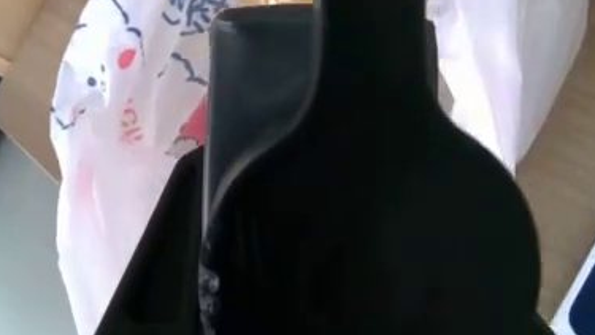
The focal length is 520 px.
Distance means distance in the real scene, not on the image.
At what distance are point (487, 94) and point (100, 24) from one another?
17.9 cm

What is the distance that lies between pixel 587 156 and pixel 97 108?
0.267m

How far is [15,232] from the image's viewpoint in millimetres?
1592

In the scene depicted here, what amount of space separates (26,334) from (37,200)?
1.367 ft

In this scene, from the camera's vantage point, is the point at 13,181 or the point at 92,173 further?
the point at 13,181

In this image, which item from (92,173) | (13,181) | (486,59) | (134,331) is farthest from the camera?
(13,181)

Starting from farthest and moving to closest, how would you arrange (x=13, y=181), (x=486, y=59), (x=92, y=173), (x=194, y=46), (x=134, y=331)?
(x=13, y=181) > (x=194, y=46) > (x=92, y=173) > (x=486, y=59) > (x=134, y=331)

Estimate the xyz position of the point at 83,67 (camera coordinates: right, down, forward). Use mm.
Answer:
(-109, -51, 256)

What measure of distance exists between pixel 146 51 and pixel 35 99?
0.336m

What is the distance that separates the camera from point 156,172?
0.323m

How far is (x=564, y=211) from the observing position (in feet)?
0.974

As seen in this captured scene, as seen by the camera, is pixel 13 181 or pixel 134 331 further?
pixel 13 181

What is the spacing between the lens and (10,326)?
148.6cm

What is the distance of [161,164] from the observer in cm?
33.2

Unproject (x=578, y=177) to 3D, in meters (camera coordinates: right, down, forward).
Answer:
(0.154, 0.006, 0.300)

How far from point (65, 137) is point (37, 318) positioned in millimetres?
1440

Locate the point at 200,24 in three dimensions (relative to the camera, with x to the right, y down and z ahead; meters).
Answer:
(-0.063, -0.092, 0.334)

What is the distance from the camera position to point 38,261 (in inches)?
59.55

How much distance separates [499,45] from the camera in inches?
8.69

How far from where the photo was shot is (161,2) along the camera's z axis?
25.2 cm

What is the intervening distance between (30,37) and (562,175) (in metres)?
0.552

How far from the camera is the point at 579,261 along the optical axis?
0.286 metres
